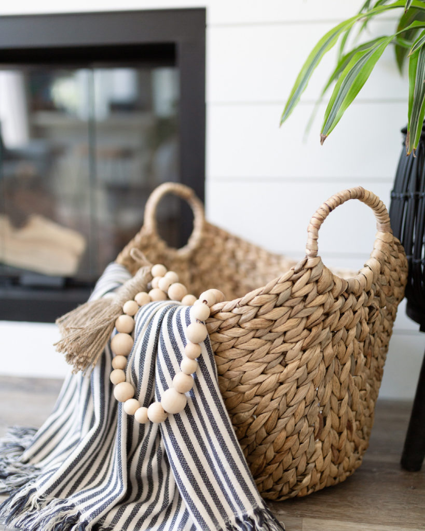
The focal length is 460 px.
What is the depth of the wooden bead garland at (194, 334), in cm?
61.0
